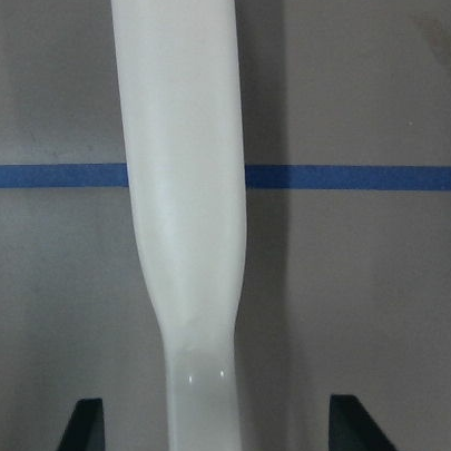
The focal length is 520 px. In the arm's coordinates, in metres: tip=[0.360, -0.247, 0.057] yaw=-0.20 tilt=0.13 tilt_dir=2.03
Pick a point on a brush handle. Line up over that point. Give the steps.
Brush handle: at (172, 11)
Spot straight below the gripper: (214, 394)
Offset right in the picture ≈ -0.011 m
Offset up in the picture ≈ 0.127 m
Picture right, in the arm's axes = (cos(yaw), sin(yaw)) = (cos(-0.20), sin(-0.20)) = (0.980, -0.199)
Picture up, in the arm's axes = (-sin(yaw), cos(yaw)) = (0.199, 0.980)
Move = offset right × picture right + offset up × picture up = -0.011 × (0.980, -0.199) + 0.127 × (0.199, 0.980) = (0.014, 0.127) m
Target = tip + move = (0.360, -0.247) + (0.014, 0.127) = (0.374, -0.120) m
Length of the move = √(0.014² + 0.127²) = 0.128 m
Lined up to begin with (within 0.02 m)? 0.128 ≥ 0.02, so no
